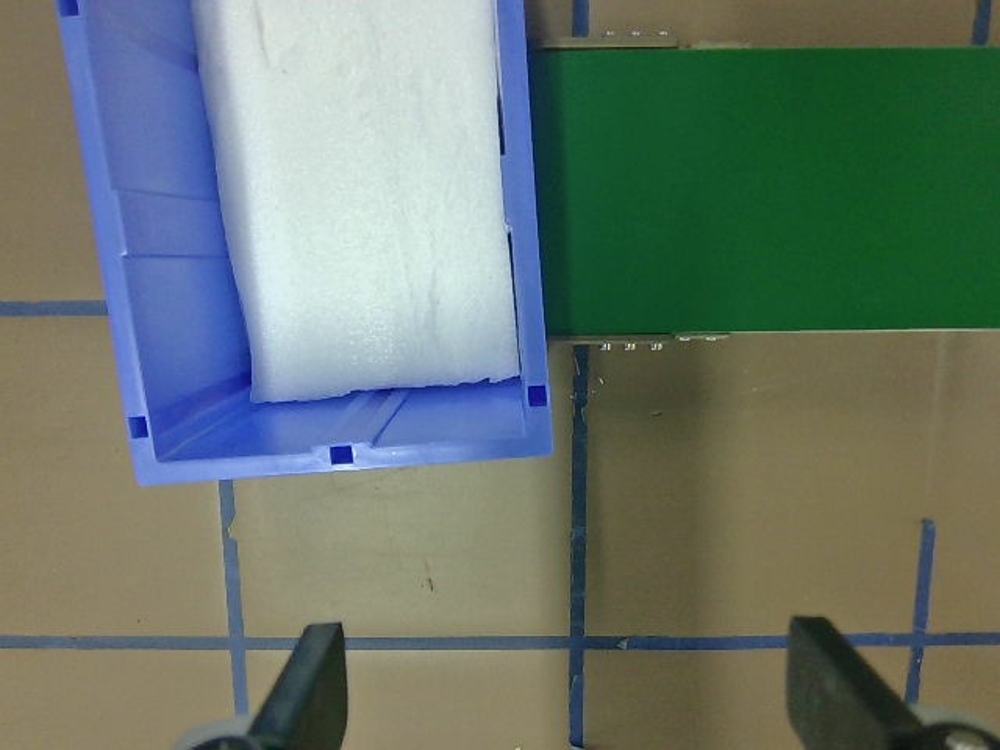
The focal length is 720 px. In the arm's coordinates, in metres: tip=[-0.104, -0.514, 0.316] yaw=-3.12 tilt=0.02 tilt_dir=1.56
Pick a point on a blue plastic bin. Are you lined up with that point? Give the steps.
Blue plastic bin: at (196, 428)
Going straight down, the gripper lands at: (534, 451)
Offset right in the picture ≈ -0.175 m
Offset up in the picture ≈ 0.006 m
Picture right, in the arm's axes = (cos(yaw), sin(yaw)) = (cos(-3.12), sin(-3.12)) = (-1.000, -0.022)
Picture up, in the arm's axes = (-sin(yaw), cos(yaw)) = (0.022, -1.000)
Move = offset right * picture right + offset up * picture up = -0.175 * (-1.000, -0.022) + 0.006 * (0.022, -1.000) = (0.175, -0.002) m
Goal = tip + move = (-0.104, -0.514) + (0.175, -0.002) = (0.071, -0.516) m
Distance to move = sqrt(0.175^2 + (-0.002)^2) = 0.175 m
Lined up (within 0.02 m)? 0.175 >= 0.02, so no
